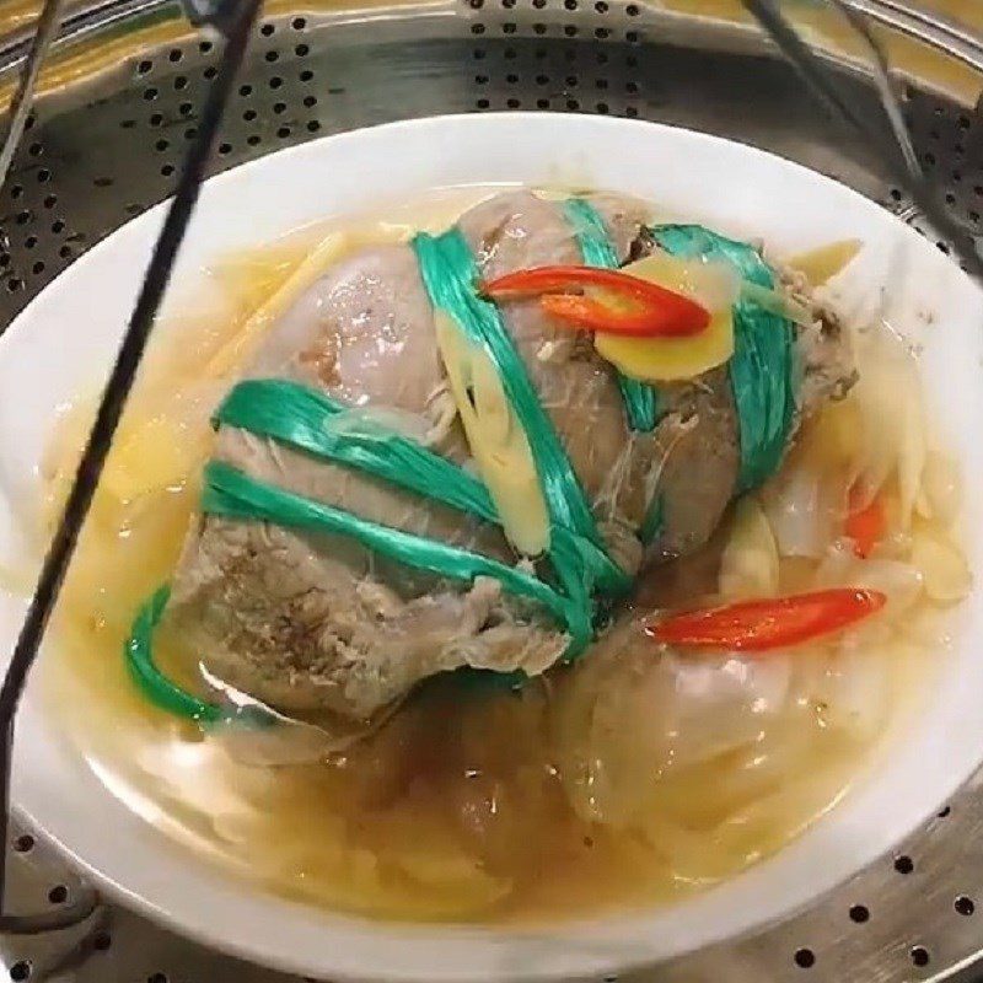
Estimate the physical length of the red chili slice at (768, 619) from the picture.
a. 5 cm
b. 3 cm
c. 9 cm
a.
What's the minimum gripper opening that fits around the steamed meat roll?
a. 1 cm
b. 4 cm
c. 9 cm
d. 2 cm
c.
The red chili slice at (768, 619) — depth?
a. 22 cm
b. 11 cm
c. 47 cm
c.
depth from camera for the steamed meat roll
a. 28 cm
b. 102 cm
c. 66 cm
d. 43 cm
d.
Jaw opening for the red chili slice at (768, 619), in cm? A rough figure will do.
1 cm
